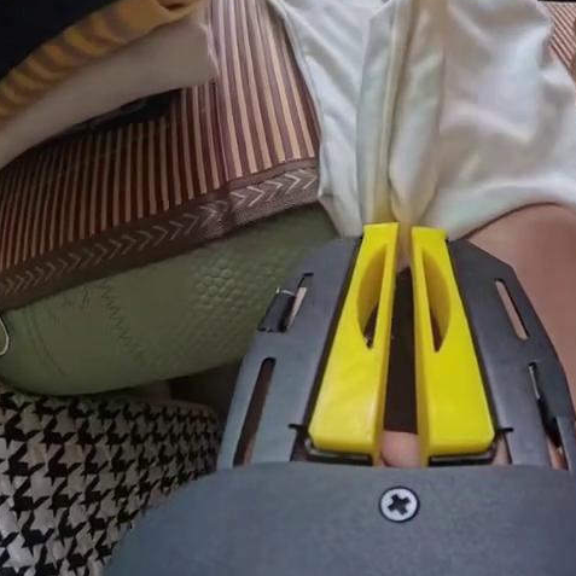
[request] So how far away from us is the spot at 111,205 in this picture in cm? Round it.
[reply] 26
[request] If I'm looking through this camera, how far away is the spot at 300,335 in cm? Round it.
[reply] 9
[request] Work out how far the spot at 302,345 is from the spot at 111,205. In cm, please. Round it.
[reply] 24
